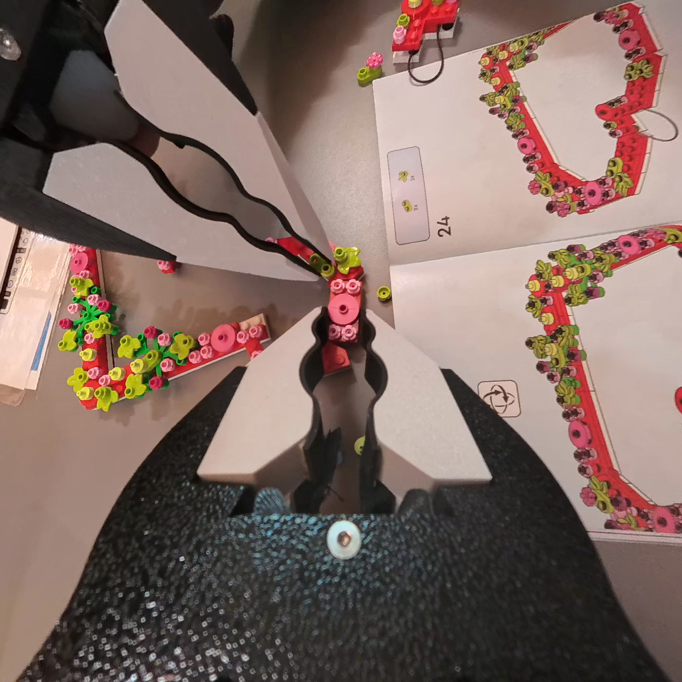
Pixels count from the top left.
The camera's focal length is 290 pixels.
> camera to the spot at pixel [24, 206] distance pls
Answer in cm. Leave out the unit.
9.2
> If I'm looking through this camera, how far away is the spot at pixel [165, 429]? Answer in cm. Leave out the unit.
17.4
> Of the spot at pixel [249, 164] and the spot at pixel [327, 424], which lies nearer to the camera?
spot at pixel [249, 164]
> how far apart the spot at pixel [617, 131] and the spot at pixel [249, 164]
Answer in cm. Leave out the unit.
17.1
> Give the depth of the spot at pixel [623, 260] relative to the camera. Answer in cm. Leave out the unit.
12.6
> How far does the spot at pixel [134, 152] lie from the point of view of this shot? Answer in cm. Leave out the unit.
9.5
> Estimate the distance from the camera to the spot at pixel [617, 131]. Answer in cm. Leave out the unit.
13.5
